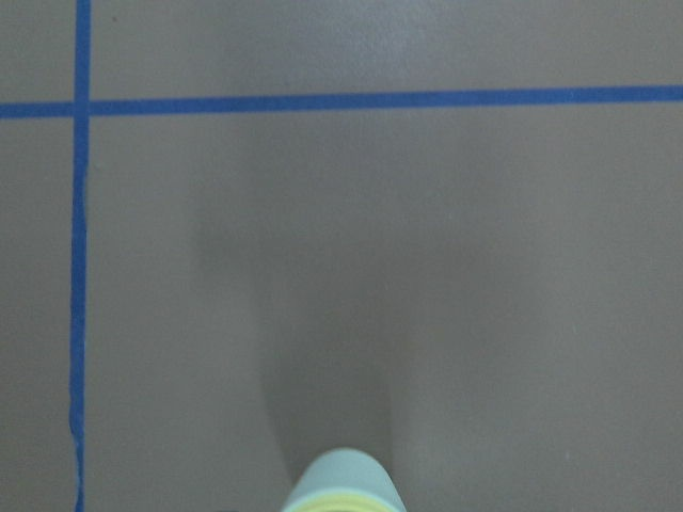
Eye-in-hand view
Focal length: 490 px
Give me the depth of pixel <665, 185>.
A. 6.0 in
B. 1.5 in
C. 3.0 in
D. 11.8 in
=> D
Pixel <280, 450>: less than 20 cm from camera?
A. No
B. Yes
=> A
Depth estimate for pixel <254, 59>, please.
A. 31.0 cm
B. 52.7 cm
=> A
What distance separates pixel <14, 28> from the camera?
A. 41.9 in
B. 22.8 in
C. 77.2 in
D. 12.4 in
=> D
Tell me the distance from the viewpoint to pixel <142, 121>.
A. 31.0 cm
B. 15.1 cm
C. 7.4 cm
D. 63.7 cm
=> A
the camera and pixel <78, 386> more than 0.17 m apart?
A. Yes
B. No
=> A
